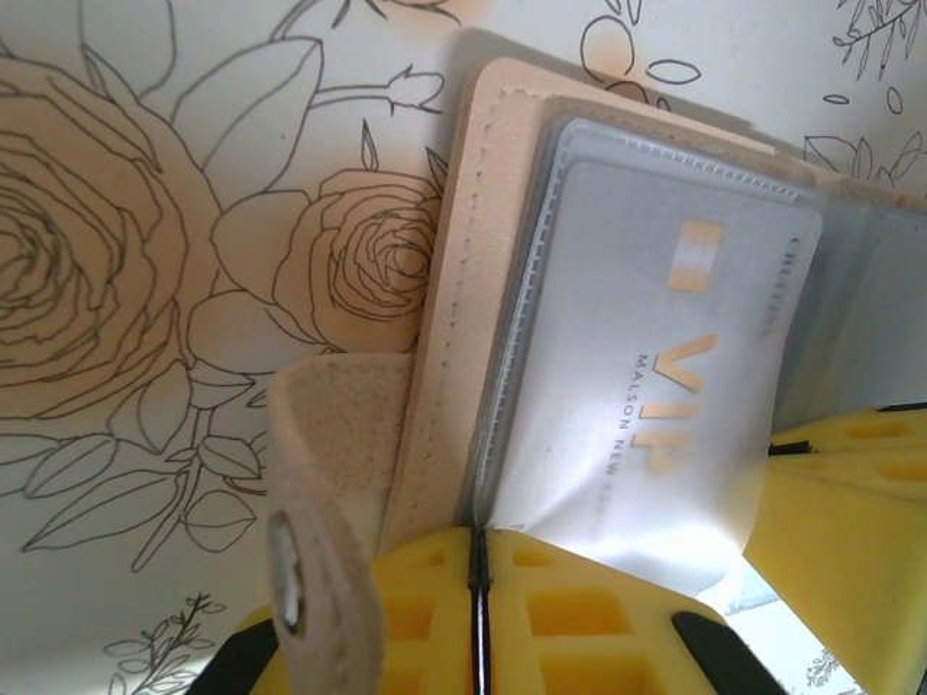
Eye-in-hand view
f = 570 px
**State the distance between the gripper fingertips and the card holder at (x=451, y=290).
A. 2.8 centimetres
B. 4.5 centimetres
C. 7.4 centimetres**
B

